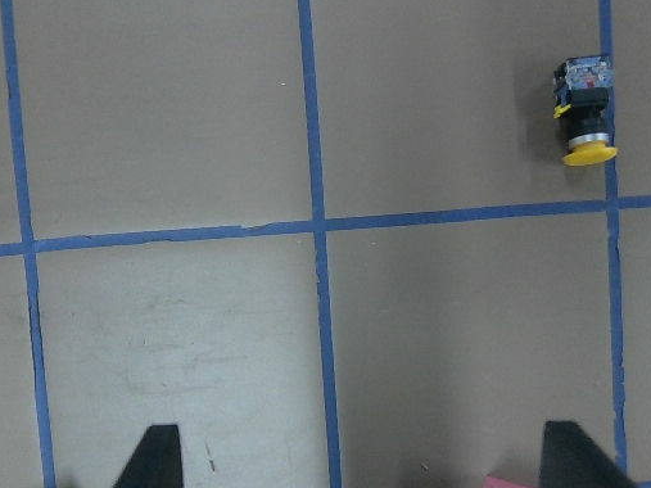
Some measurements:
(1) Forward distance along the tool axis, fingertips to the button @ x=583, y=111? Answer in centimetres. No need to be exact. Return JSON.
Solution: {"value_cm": 33}
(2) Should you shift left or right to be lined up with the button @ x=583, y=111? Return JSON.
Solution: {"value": "right"}
